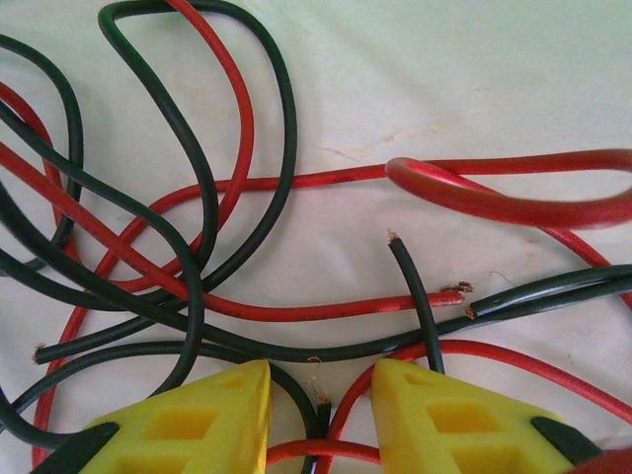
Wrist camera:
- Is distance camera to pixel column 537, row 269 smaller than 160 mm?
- yes
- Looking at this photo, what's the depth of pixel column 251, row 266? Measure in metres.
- Approximately 0.098 m.
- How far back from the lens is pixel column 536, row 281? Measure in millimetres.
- I'd say 90 mm.
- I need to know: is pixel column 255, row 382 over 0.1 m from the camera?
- no
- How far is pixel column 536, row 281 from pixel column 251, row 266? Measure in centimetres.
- About 6.9 cm.
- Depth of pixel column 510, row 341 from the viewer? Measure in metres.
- 0.091 m, roughly.
